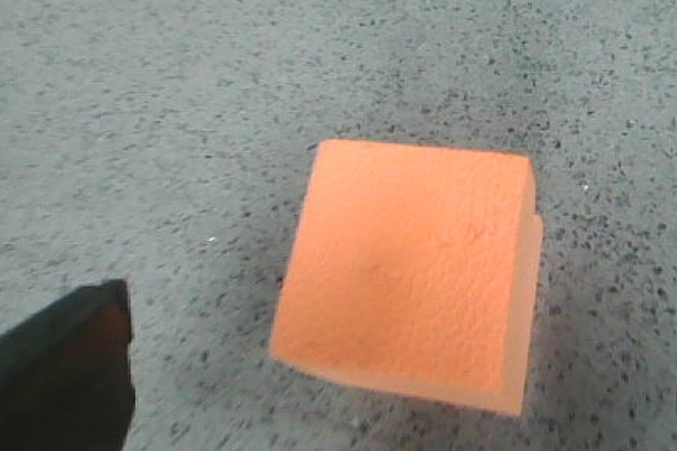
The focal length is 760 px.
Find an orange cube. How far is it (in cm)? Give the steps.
Pixel: (410, 293)
Edge pixels: (394, 392), (424, 147)
Span in pixels = √((424 − 394)² + (392 − 147)²) = 247 px
Physical span ≈ 6.4 cm
Distance = focal length × physical span / span in pixels = 760 × 6.4 / 247 = 19.7 cm
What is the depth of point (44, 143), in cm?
30.9
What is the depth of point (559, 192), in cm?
25.4
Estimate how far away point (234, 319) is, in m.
0.263
